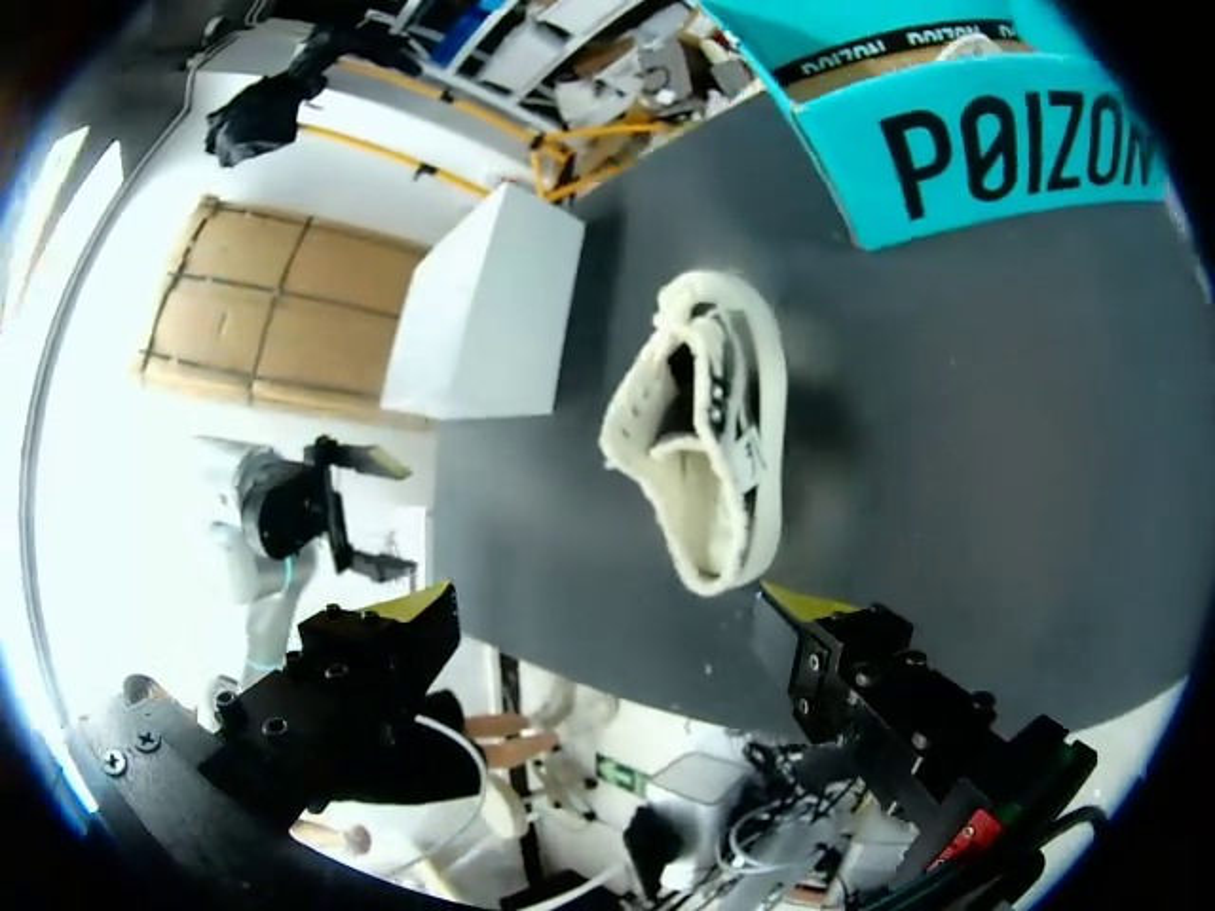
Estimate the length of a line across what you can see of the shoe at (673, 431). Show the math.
Actual size ≈ 13.5 cm
Edge pixels: (602, 429), (783, 436)
Apparent size = √((783 − 602)² + (436 − 429)²) = 181 px
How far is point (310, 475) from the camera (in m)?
0.30
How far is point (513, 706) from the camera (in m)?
1.59
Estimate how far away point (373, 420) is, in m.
1.37
